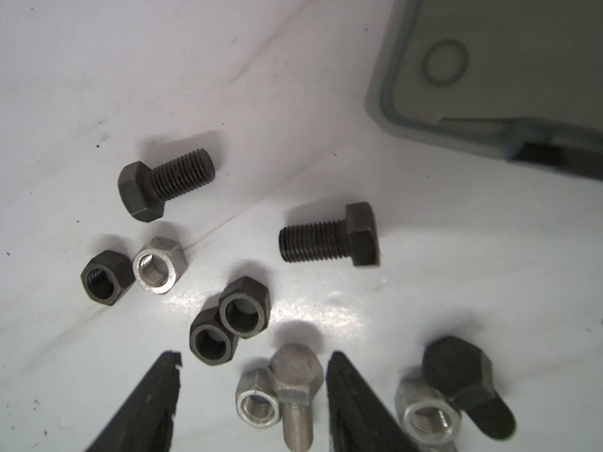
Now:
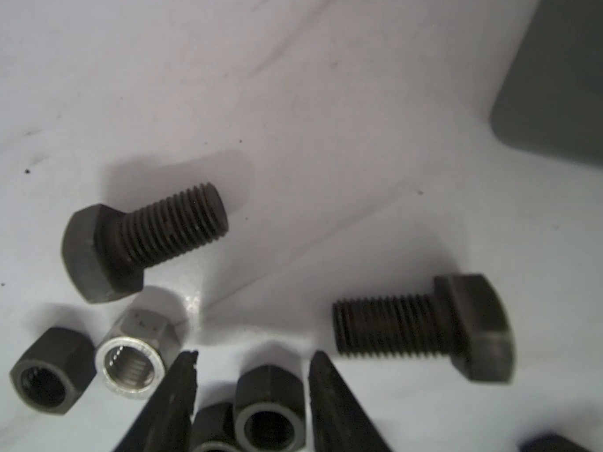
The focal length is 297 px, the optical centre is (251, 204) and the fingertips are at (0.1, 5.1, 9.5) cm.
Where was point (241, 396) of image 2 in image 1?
[224, 293]
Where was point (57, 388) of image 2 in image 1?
[108, 288]
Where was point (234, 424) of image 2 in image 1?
[219, 312]
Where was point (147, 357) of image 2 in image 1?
[165, 265]
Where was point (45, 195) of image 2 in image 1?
[107, 161]
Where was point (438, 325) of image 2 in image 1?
[337, 234]
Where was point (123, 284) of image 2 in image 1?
[152, 207]
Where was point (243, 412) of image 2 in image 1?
[224, 301]
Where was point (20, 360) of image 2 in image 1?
[87, 265]
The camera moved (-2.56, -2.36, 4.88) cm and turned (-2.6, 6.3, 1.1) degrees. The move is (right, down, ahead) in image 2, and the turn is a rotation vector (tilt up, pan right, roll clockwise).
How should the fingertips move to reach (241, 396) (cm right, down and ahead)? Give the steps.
Same point in image 1: (224, 293)
Lens distortion: small
Corrected for the turn = (224, 293) rotated by (2.6, -6.3, -1.1) degrees = (193, 281)
Shift in y = 281 − 396 = -115 px
Pixels from centre = 281 − 204 = 77 px
Depth = (focal length × move down − pixels from centre × move ahead) ÷ shift = (297 × (-2.36) − 77 × 4.88) ÷ (-115) = (-700.92 − 375.76) ÷ (-115) = -1076.68 ÷ (-115) = 9.4 cm
Right of the camera ≈ -0.3 cm
Down from the camera ≈ 5.7 cm
From the fingertips = (right, down, depth) − fingertips = (-0.3, 5.7, 9.4) − (0.1, 5.1, 9.5) = (-0.4, 0.6, -0.1) cm
Would closing now pinch that exact spot? yes
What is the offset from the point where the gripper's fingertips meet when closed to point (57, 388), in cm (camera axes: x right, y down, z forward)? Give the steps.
Same point in image 1: (108, 288)
Lens distortion: small
Corrected for the turn = (108, 288) rotated by (2.6, -6.3, -1.1) degrees = (69, 281)
Shift in y = 281 − 388 = -107 px
Pixels from centre = 281 − 204 = 77 px
Depth = (focal length × move down − pixels from centre × move ahead) ÷ shift = (297 × (-2.36) − 77 × 4.88) ÷ (-107) = (-700.92 − 375.76) ÷ (-107) = -1076.68 ÷ (-107) = 10.1 cm
Right of the camera ≈ -6.6 cm
Down from the camera ≈ 5.9 cm
From the fingertips = (right, down, depth) − fingertips = (-6.6, 5.9, 10.1) − (0.1, 5.1, 9.5) = (-6.7, 0.8, 0.6) cm
Would closing now pinch that exact spot? no
